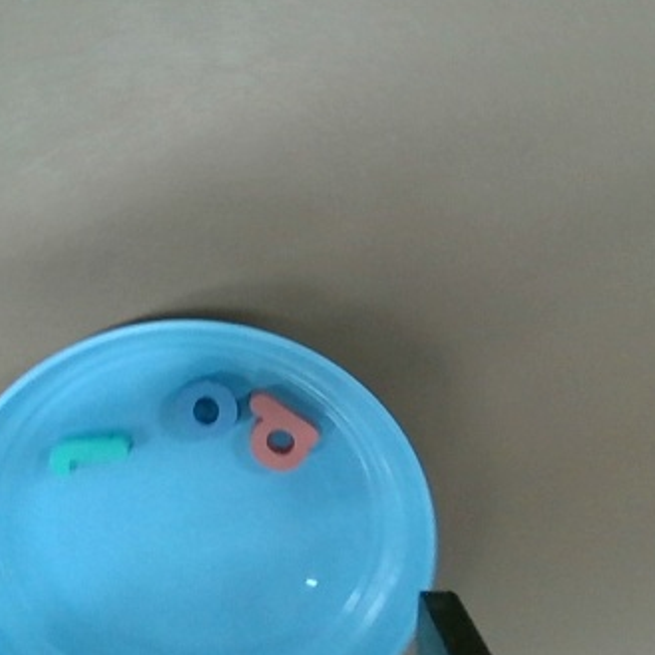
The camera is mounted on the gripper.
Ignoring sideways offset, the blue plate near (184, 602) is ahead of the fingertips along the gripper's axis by 160 millimeters.
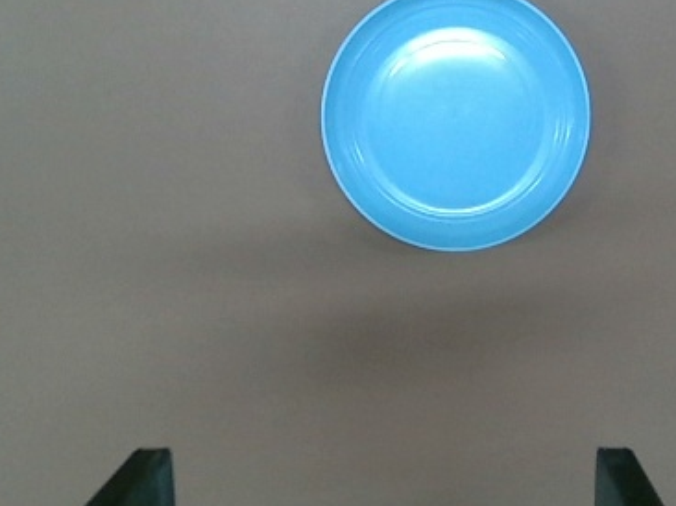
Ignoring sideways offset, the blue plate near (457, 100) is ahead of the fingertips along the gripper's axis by 385 millimeters.
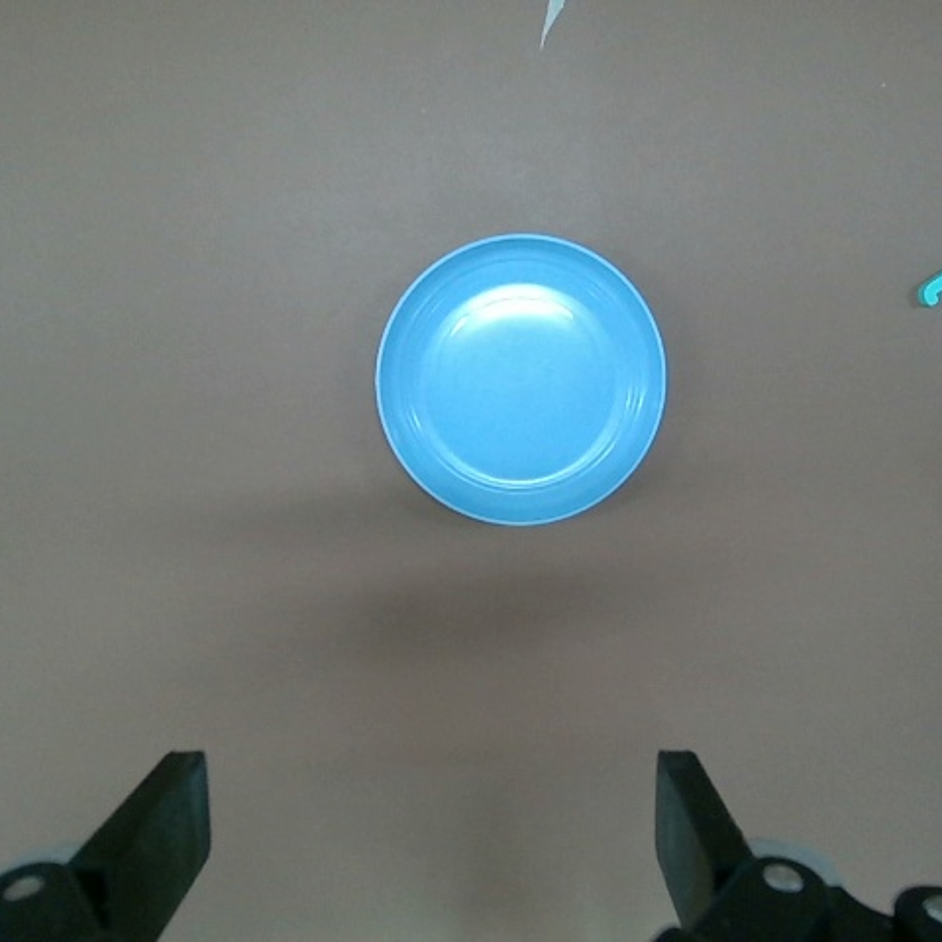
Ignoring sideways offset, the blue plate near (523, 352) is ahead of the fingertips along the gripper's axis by 377 millimeters.
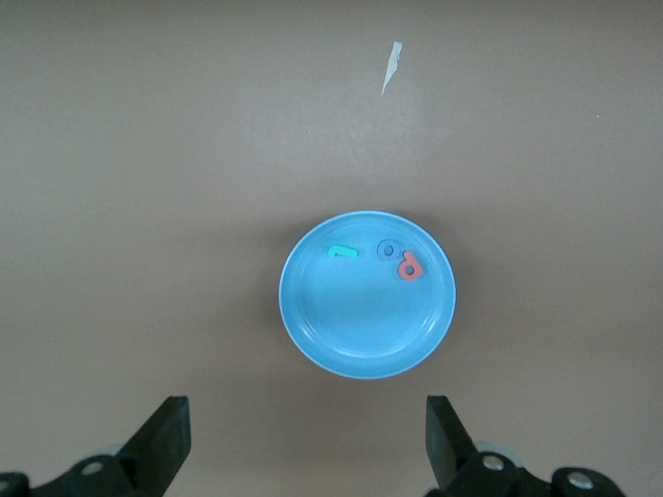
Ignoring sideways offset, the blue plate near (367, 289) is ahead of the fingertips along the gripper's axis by 301 millimeters.
